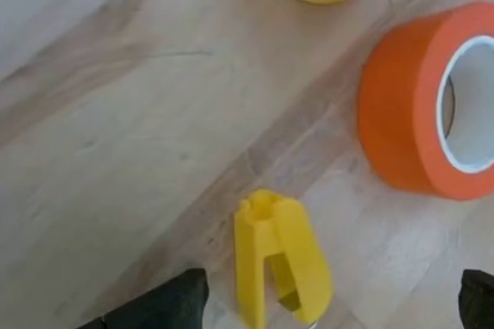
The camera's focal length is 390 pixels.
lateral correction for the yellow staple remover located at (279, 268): left
